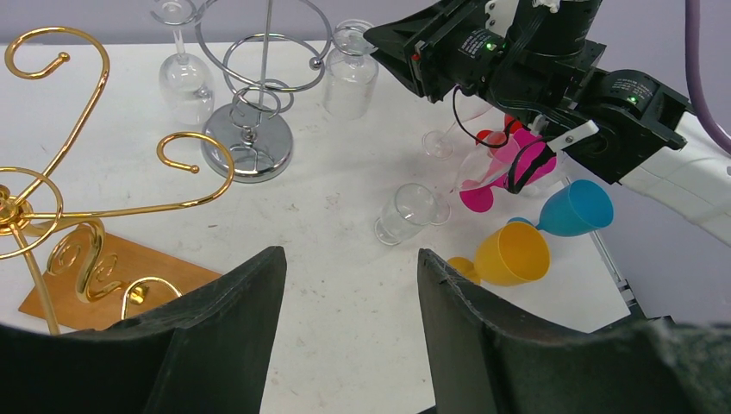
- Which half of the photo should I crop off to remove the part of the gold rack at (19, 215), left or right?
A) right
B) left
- B
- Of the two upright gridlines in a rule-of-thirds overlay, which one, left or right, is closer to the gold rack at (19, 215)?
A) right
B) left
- B
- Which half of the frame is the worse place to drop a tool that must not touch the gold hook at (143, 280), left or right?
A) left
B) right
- A
